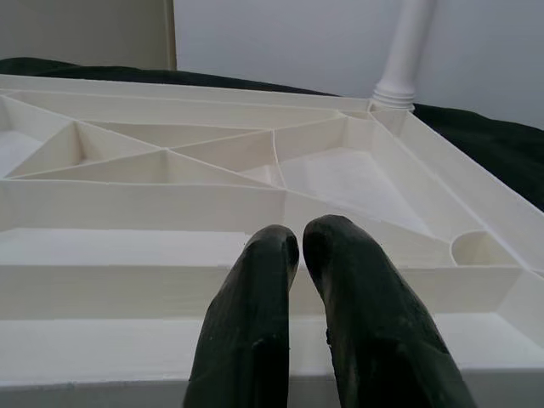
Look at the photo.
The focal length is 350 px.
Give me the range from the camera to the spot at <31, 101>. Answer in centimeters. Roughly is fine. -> Roughly 28 cm.
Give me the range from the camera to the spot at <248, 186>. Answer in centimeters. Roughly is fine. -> Roughly 18 cm.
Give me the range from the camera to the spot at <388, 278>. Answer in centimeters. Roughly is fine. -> Roughly 7 cm.
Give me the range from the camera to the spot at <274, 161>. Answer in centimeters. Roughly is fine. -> Roughly 26 cm.
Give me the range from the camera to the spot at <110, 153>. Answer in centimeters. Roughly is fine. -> Roughly 23 cm.
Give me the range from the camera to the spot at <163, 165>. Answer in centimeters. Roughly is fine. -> Roughly 21 cm.
